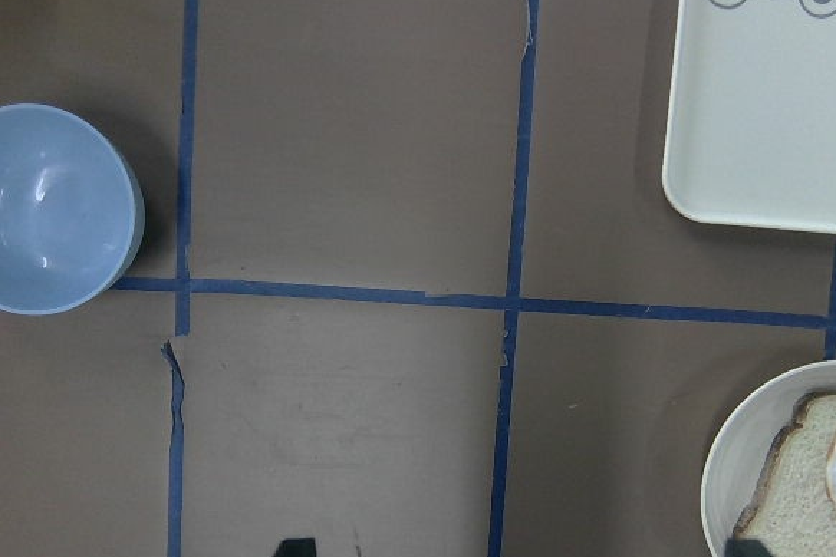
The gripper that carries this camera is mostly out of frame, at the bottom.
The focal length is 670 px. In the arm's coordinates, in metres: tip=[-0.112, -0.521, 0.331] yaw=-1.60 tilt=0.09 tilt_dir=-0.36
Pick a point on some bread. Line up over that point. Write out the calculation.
Bread: at (793, 516)
Spot straight below the gripper: (471, 382)
Gap right in the image ≈ 0.233 m
Gap up in the image ≈ -0.102 m
Image right, in the arm's axes = (cos(yaw), sin(yaw)) = (cos(-1.60), sin(-1.60)) = (-0.029, -1.000)
Image up, in the arm's axes = (-sin(yaw), cos(yaw)) = (1.000, -0.029)
Move = gap right × image right + gap up × image up = 0.233 × (-0.029, -1.000) + (-0.102) × (1.000, -0.029) = (-0.109, -0.230) m
New position = tip + move = (-0.112, -0.521) + (-0.109, -0.230) = (-0.221, -0.751) m
Distance to move = √((-0.109)² + (-0.230)²) = 0.255 m
Already lined up (within 0.02 m)? 0.255 ≥ 0.02, so no
